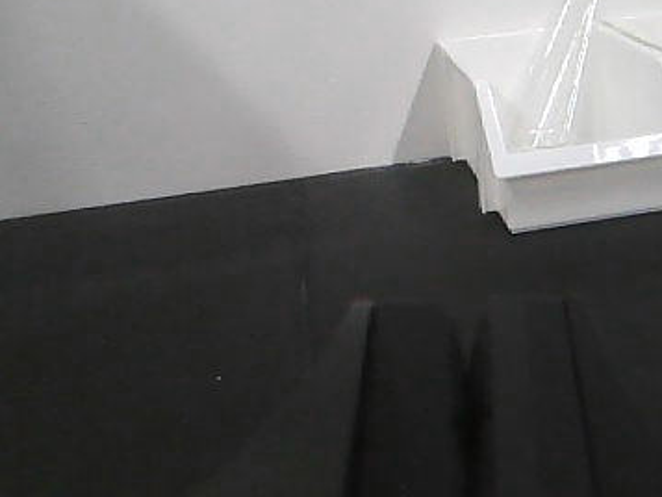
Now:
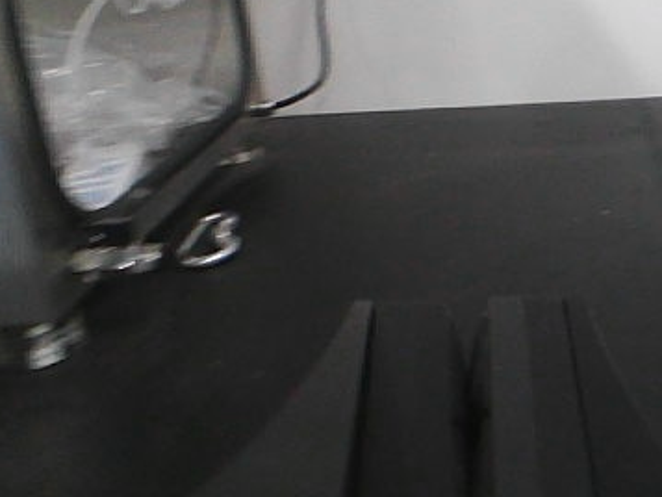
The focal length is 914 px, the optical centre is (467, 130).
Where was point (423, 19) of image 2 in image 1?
out of view
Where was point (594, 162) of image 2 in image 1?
[221, 285]
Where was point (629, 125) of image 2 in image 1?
[277, 220]
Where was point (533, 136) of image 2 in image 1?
[150, 249]
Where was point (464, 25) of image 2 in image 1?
[57, 105]
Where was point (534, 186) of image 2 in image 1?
[132, 336]
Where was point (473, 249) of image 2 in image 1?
[11, 473]
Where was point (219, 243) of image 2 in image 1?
out of view
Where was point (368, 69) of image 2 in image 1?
out of view
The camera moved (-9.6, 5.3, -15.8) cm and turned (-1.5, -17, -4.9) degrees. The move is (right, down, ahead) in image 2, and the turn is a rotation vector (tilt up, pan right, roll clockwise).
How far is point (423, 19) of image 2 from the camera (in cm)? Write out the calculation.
In image 1: out of view, so can't triangulate
Depth by eye ~ 99.6 cm
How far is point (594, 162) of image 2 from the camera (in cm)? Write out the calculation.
In image 1: (221, 285)
Lens distortion: small
Corrected for the turn = (221, 285) rotated by (1.5, 17, 4.9) degrees = (487, 246)
Disparity in x = 487 - 594 = -107 px
Pixels from centre = 487 - 467 = 20 px
Depth = (focal length * move right - pixels from centre * move ahead) / disparity = (914 * (-9.6) - 20 * (-15.8)) / (-107) = (-8774.4 - (-316)) / (-107) = -8458.4 / (-107) = 79.1 cm
